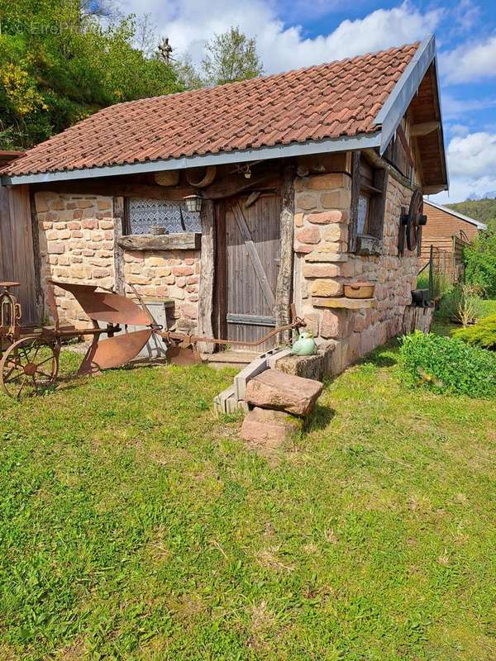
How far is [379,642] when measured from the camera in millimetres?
2051

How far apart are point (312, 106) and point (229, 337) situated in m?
3.21

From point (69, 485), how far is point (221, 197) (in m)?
4.15

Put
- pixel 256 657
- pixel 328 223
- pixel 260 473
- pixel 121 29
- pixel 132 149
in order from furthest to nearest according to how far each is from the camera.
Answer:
1. pixel 121 29
2. pixel 132 149
3. pixel 328 223
4. pixel 260 473
5. pixel 256 657

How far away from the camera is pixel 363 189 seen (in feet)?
21.4

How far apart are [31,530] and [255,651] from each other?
1.43 m

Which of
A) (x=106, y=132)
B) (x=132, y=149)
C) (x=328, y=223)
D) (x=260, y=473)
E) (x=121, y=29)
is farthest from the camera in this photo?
(x=121, y=29)

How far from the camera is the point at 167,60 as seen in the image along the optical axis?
21719mm

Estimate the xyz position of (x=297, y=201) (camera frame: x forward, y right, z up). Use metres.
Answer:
(5.51, 0.58, 1.53)

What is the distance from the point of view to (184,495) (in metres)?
3.04

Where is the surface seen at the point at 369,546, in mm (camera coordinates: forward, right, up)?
(2627, 686, -1216)

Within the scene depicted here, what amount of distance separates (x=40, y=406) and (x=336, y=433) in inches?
108

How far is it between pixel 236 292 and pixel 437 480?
3.83 metres

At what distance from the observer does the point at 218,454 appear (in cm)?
358

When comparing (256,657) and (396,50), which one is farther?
(396,50)

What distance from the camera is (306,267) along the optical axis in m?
5.55

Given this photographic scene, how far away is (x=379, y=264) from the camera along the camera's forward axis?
727cm

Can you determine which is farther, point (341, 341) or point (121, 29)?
point (121, 29)

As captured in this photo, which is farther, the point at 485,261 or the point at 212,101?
the point at 485,261

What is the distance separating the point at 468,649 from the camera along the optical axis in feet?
6.64

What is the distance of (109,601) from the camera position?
2211 mm

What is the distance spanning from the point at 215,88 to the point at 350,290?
5.49m

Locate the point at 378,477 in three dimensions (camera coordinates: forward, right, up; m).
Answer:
(3.34, 0.93, -1.05)
